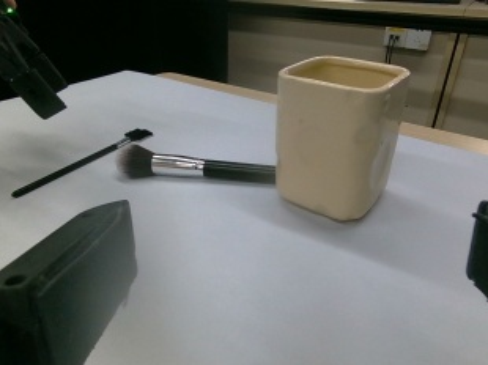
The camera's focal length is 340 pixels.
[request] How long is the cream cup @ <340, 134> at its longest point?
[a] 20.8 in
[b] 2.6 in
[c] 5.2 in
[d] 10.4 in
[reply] c
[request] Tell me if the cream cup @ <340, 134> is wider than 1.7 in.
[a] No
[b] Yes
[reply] b
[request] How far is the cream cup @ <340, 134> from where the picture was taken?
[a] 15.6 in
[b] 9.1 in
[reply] b
